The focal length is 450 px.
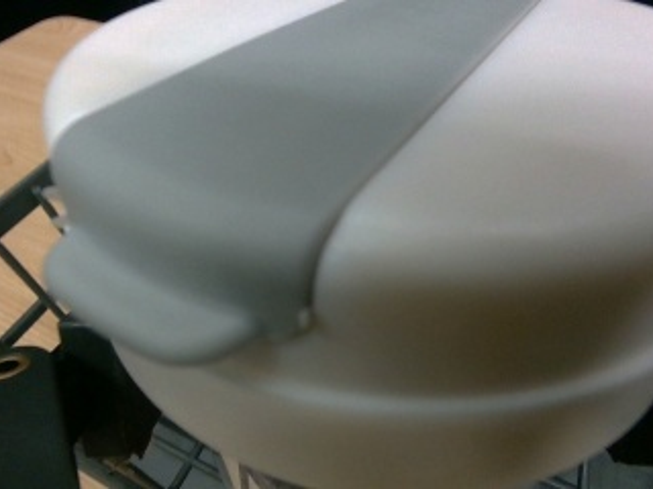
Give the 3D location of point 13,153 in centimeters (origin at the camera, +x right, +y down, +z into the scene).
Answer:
(-22.3, -6.5, 30.6)

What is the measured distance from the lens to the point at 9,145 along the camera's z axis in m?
0.312

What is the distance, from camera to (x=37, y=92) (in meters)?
0.360

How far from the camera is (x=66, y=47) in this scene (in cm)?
41.1

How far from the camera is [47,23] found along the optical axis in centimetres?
44.8

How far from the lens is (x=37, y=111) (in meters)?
0.342

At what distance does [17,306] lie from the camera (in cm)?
22.4

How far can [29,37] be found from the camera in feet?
1.404

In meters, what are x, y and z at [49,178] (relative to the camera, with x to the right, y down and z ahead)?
(-0.089, -0.021, 0.138)

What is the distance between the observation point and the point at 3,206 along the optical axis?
12.7cm

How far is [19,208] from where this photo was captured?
0.132 metres
